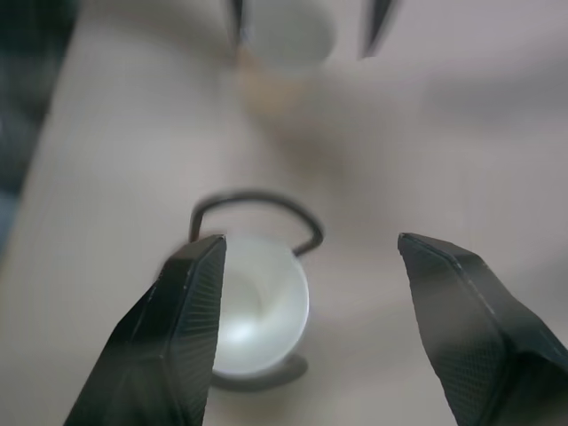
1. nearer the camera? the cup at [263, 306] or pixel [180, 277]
pixel [180, 277]
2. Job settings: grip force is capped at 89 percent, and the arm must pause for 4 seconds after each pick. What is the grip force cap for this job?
The grip force is capped at 89 percent.
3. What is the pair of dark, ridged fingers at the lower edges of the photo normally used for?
Gripping and holding objects
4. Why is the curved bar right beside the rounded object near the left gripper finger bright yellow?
The curved bar isn't bright yellow; it is dark.
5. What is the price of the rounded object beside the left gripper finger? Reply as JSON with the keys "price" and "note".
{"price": null, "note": "The price can't be told from the photo."}
